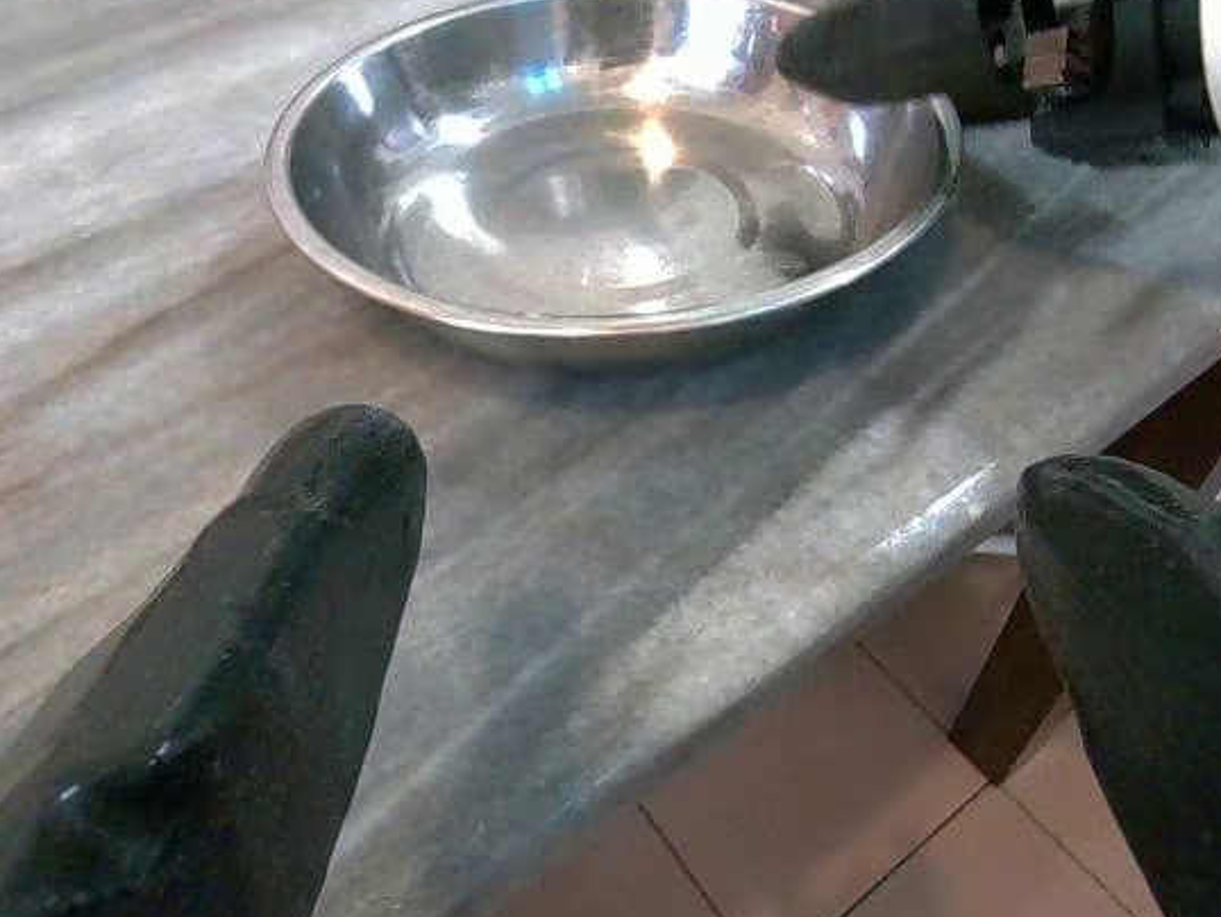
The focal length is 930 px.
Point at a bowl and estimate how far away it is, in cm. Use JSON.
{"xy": [588, 191], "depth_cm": 22.8}
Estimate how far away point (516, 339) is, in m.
0.17
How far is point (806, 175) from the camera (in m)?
0.23
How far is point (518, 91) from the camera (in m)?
0.26
